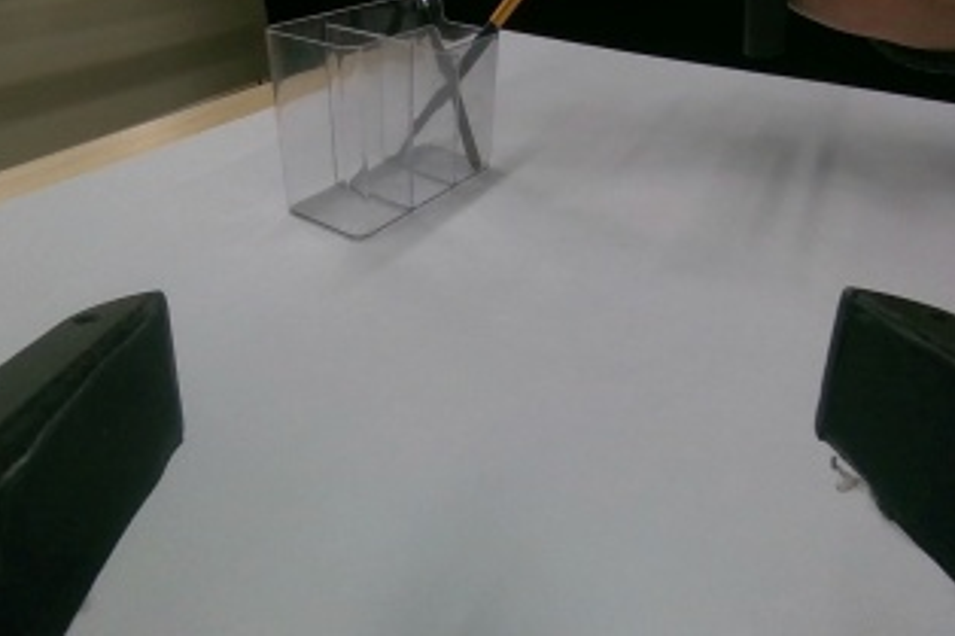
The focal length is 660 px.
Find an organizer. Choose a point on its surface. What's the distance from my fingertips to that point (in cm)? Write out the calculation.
Where the fingertips would meet: at (492, 309), depth ≈ 11.2 cm
Organizer: at (384, 120), depth ≈ 32.5 cm
Forward = object depth − fingertip depth = 32.5 − 11.2 = 21.3 cm
Right of the fingertips ≈ -3.3 cm
Down from the fingertips ≈ -8.0 cm
Distance = √(forward² + right² + down²) = √(21.3² + (-3.3)² + (-8.0)²) = 23.0 cm
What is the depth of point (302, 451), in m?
0.226
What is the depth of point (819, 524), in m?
0.203
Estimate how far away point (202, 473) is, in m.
0.218
